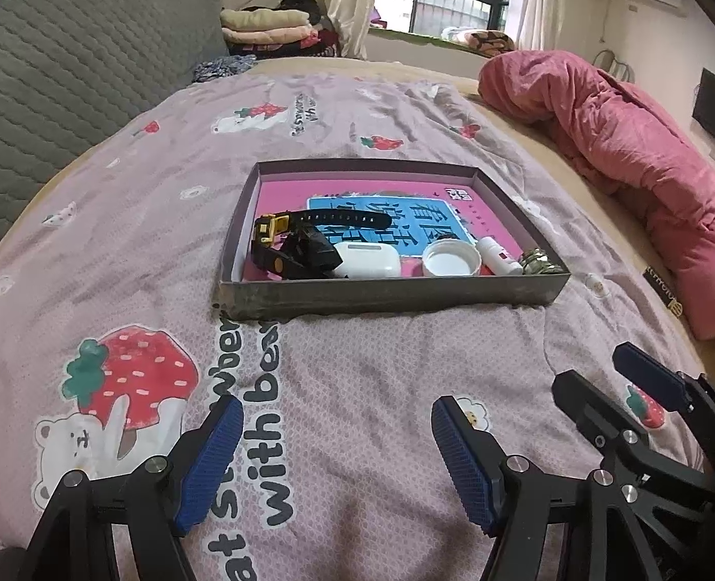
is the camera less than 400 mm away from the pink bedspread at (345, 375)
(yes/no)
yes
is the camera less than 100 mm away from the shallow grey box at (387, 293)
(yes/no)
no
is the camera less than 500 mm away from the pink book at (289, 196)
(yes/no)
yes
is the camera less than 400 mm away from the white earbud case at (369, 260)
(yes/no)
yes
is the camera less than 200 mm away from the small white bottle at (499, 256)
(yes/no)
no
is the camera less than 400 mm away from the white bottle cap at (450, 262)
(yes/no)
yes
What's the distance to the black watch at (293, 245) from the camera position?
Estimated at 244 mm.
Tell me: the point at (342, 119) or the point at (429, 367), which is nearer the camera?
The point at (429, 367), it seems.
